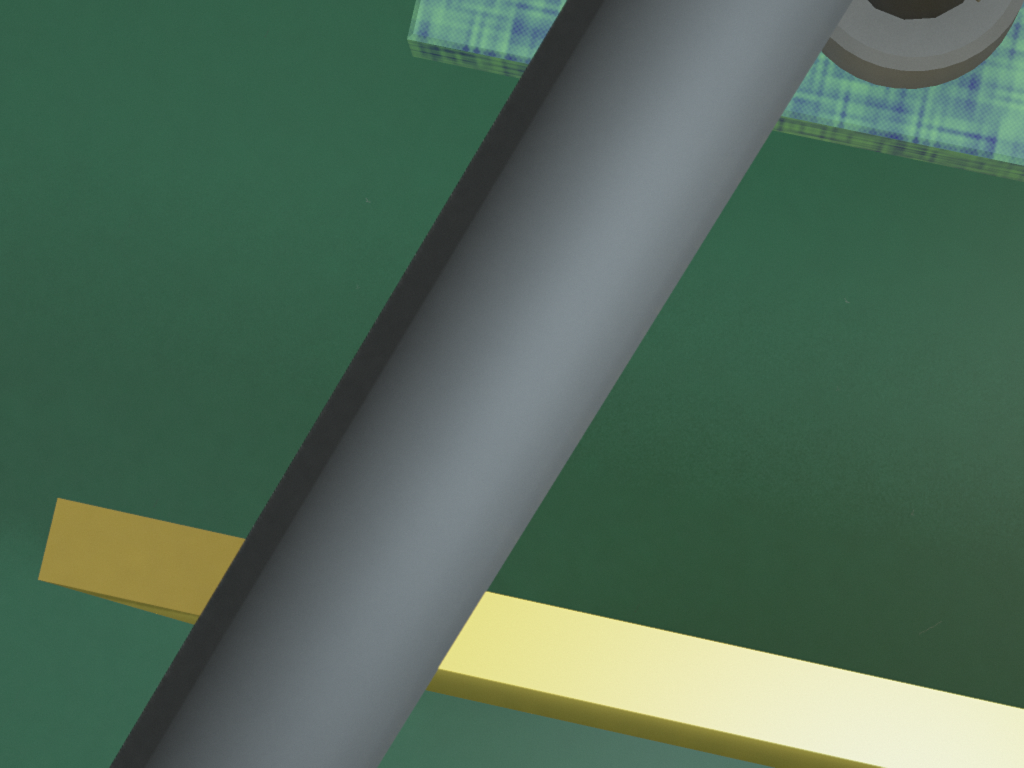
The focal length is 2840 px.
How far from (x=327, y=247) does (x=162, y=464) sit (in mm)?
167

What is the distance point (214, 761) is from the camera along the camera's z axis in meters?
0.581

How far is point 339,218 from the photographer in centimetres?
174.6

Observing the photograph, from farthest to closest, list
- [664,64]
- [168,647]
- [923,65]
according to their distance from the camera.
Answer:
1. [168,647]
2. [923,65]
3. [664,64]

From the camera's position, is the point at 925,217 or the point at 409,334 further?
the point at 925,217

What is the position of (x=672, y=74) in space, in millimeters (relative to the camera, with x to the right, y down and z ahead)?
(31, -60, 547)

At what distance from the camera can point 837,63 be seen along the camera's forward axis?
102.3 cm

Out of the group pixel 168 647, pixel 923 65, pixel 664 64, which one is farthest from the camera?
pixel 168 647

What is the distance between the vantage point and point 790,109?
1.029 meters

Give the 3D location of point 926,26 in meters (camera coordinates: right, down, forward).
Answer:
(0.145, -0.125, 0.995)

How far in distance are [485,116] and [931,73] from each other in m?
0.767

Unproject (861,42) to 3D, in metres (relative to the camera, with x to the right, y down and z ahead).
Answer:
(0.122, -0.120, 0.995)

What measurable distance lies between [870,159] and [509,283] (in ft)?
3.949

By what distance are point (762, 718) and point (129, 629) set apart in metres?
1.095

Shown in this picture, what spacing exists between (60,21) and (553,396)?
1.260m

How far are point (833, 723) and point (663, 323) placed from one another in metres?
1.070

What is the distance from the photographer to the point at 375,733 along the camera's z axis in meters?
0.587

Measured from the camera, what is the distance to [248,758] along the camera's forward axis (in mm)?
580

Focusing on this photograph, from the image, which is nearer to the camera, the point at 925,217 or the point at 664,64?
the point at 664,64

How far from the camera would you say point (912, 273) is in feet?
5.659

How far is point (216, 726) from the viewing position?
58.1 cm

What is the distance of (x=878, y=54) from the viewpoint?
0.996m
